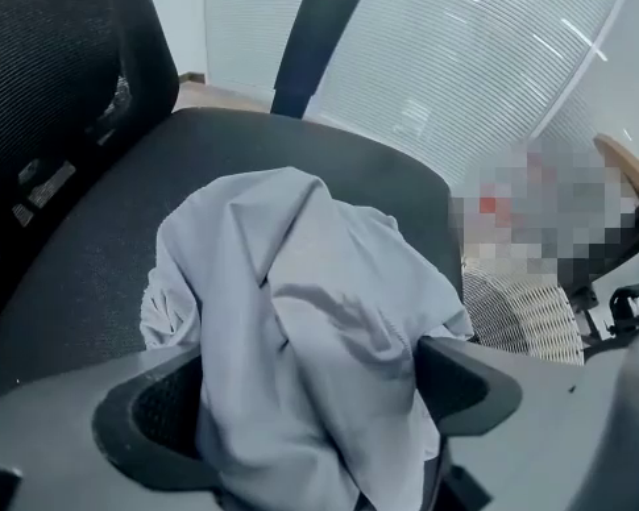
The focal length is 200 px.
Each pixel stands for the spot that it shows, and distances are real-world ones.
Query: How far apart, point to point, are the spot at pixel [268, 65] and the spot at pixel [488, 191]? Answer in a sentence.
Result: distance from the spot at pixel [268, 65] to the spot at pixel [488, 191] is roughly 1467 millimeters
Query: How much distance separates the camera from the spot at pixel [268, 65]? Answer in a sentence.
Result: In this image, the depth of the spot at pixel [268, 65] is roughly 957 millimeters.
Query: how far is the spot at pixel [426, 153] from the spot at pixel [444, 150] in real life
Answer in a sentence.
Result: Measured point to point, the spot at pixel [444, 150] and the spot at pixel [426, 153] are 105 millimeters apart.
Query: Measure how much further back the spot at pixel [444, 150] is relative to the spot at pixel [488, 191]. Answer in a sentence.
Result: Behind the spot at pixel [488, 191], at a greater camera distance, sits the spot at pixel [444, 150], by 194 millimeters.
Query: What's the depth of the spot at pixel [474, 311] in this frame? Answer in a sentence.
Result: The distance from the camera to the spot at pixel [474, 311] is 466 millimeters.
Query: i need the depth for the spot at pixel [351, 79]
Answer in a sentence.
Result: The distance from the camera to the spot at pixel [351, 79] is 857 millimeters.
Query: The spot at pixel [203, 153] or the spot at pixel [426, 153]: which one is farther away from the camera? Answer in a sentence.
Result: Comparing the spot at pixel [426, 153] and the spot at pixel [203, 153], the more distant object is the spot at pixel [426, 153].
